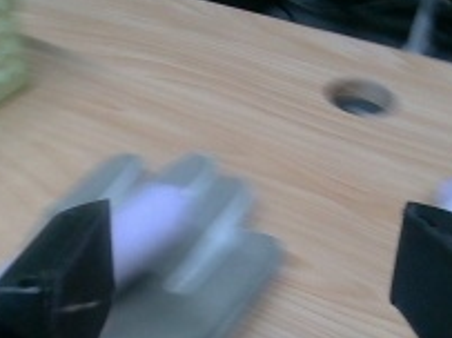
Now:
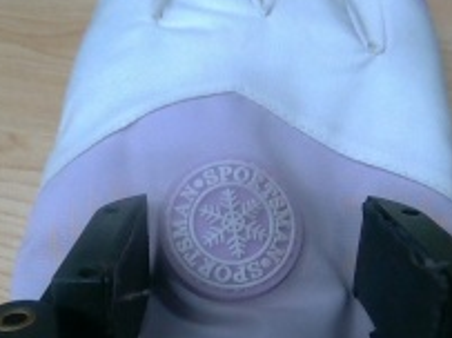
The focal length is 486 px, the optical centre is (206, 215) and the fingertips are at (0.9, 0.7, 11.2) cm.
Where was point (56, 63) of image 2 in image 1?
[375, 229]
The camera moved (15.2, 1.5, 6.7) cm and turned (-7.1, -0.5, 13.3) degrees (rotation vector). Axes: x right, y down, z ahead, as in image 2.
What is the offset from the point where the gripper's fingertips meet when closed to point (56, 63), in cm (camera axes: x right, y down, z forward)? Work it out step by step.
In image 1: (375, 229)
Lens distortion: small
With the camera's turn undone = (375, 229) rotated by (7.1, 0.5, -13.3) degrees = (373, 129)
Parallax in x = 373 - 56 = 317 px
Pixels from centre = 373 - 206 = 167 px
Depth = (focal length · move right - pixels from centre · move ahead) / parallax = (486 · 15.2 - 167 · 6.7) / 317 = (7387.2 - 1118.9) / 317 = 6268.3 / 317 = 19.8 cm
Right of the camera = (x - centre x) · depth / focal length = (56 - 206) · 19.8 / 486 = -6.1 cm
Down from the camera = (y - centre y) · depth / focal length = (63 - 215) · 19.8 / 486 = -6.2 cm
Offset = (right, down, depth) - fingertips = (-6.1, -6.2, 19.8) - (0.9, 0.7, 11.2) = (-7.0, -6.9, 8.6) cm
Between the fingers? no
